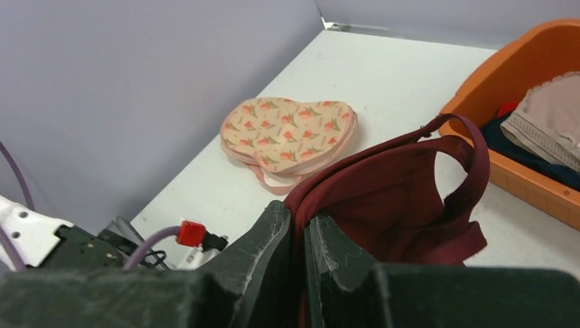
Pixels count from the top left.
Operator: distance camera the spot at 485,21
(in mm)
Robot: 693 mm
Operator: Distance of the spot at 558,254 relative to the spot at 314,152, in mm?
Robot: 390 mm
Operator: How far into the scene is the spot at 362,76, counting from the camera, in mm?
Robot: 787 mm
Operator: what is distance between the spot at 114,184 and the spot at 362,76
(in mm)
Robot: 590 mm
